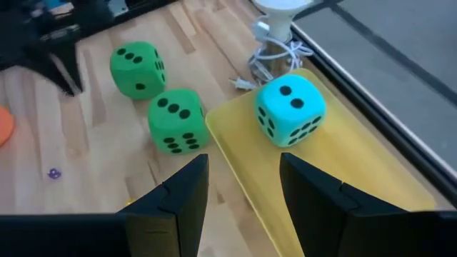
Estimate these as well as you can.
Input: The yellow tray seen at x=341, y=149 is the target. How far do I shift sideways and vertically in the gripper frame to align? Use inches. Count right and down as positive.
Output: (6.8, 4.2)
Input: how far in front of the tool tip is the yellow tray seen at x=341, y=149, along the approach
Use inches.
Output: 9.5
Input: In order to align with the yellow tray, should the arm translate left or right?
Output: right
